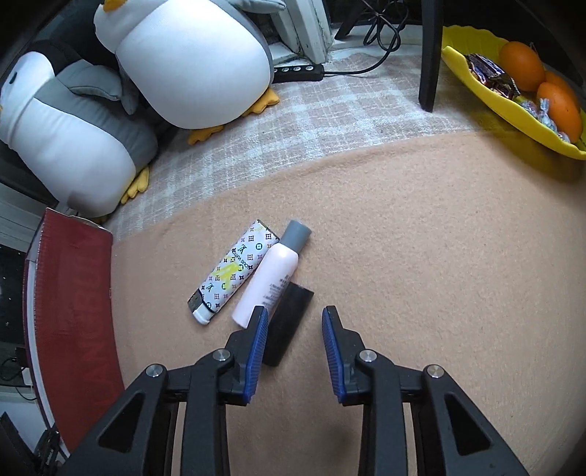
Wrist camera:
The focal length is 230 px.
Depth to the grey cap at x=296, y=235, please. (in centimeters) About 13.0 cm from the camera.
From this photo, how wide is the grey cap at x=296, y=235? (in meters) It's about 0.014 m across.
